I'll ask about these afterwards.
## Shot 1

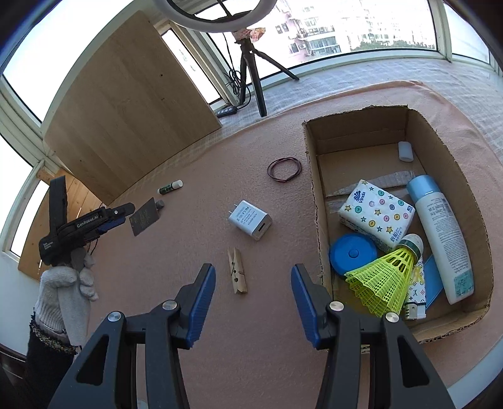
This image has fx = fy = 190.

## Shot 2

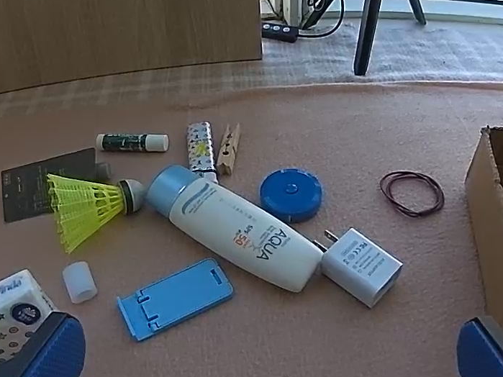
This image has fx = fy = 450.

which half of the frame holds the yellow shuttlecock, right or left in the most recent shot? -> left
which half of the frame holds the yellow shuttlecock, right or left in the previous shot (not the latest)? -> right
